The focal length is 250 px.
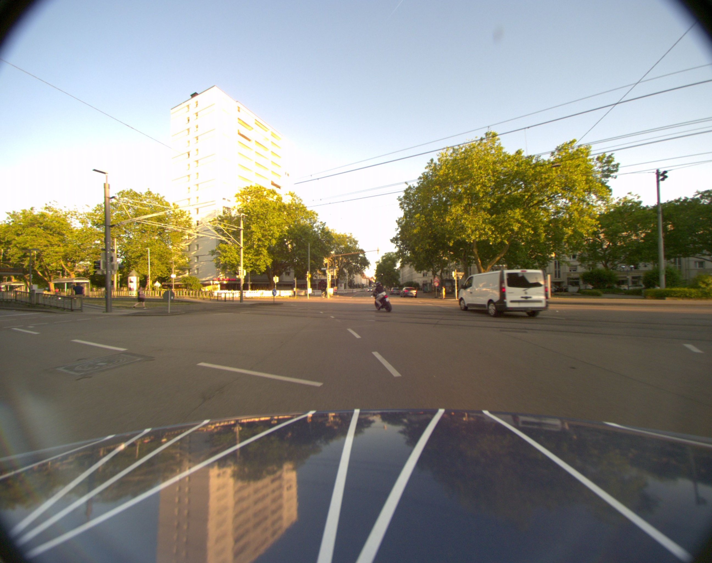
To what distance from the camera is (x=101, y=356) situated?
6338mm

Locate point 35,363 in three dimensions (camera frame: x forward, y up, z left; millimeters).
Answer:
(5933, -1871, 7646)

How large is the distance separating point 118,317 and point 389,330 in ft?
48.8

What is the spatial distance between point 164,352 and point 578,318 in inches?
606

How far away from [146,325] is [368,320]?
31.8 feet

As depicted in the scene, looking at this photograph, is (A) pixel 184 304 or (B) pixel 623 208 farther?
(B) pixel 623 208

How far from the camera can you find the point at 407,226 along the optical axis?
29906 mm

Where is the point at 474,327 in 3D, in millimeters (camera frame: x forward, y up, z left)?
(8713, -1510, -4071)

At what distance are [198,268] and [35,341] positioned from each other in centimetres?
5603

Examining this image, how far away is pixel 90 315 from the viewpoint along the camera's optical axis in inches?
581

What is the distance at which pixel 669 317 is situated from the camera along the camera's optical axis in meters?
11.1

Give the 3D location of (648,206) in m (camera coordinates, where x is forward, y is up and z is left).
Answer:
(42.81, 13.38, -49.86)

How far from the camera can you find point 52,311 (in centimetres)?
1730

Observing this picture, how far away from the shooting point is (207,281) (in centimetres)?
5293

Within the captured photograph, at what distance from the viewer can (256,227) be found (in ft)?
134

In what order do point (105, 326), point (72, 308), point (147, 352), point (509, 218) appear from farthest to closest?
point (509, 218) → point (72, 308) → point (105, 326) → point (147, 352)

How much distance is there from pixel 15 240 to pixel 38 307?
63.1 metres

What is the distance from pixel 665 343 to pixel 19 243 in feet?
283

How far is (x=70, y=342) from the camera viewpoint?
7.99 m

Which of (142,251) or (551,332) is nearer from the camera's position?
(551,332)

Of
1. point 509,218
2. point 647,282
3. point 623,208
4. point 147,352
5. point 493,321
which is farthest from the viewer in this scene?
point 623,208

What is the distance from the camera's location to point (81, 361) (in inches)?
239

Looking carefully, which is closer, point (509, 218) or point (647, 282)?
point (509, 218)
